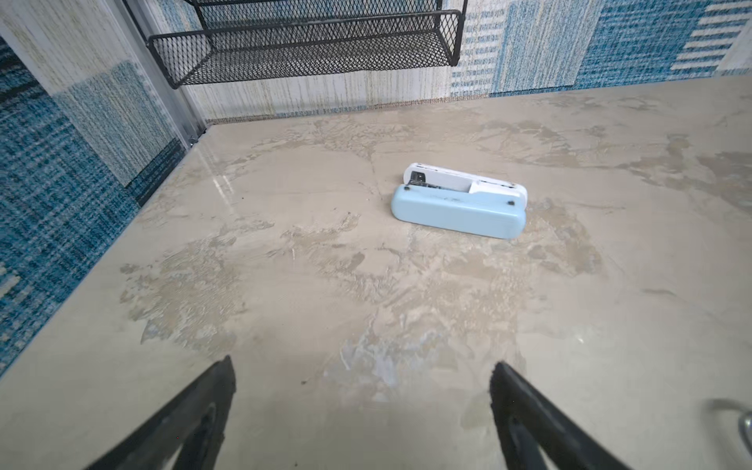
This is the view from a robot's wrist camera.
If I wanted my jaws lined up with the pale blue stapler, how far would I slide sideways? 7.8 cm to the right.
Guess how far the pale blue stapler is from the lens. 20.7 cm.
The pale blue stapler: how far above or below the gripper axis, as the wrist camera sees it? 0.9 cm up.
